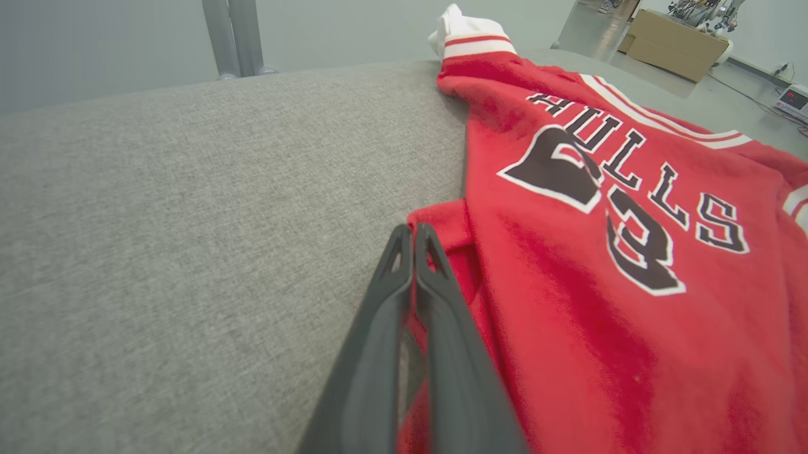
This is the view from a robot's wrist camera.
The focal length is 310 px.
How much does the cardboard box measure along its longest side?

63cm

